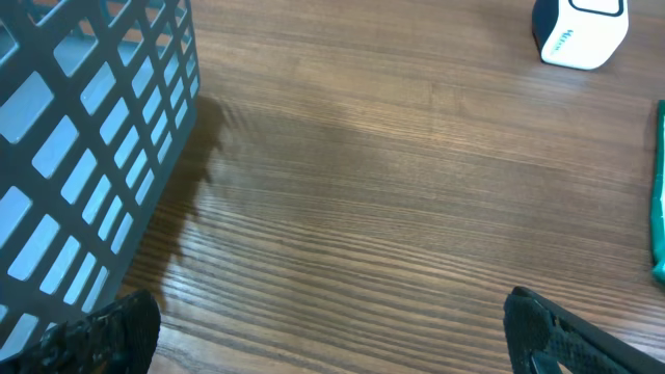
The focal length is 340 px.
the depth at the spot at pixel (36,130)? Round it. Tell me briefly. I'd estimate 0.13 meters.
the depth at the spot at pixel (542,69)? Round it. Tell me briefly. I'd estimate 0.45 meters.
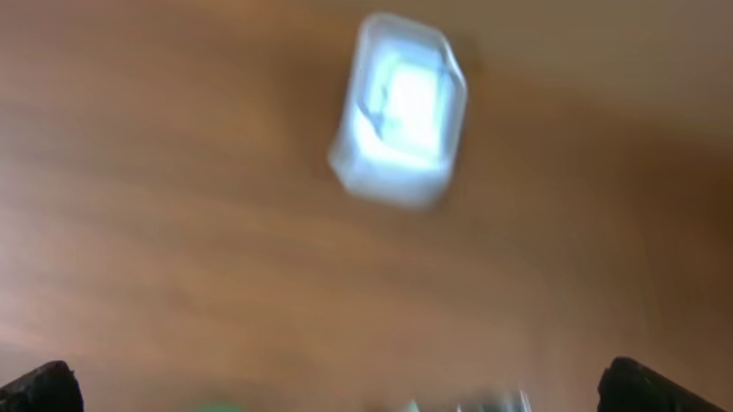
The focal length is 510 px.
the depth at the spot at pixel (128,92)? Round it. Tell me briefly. I'd estimate 0.42 meters.
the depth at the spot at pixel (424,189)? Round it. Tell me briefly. I'd estimate 0.48 meters.
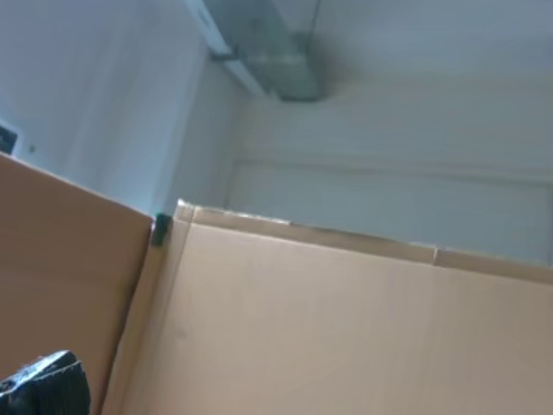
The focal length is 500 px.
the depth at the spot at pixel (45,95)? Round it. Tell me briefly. I'd estimate 2.49 meters.
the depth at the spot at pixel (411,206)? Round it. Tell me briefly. I'd estimate 2.52 meters.
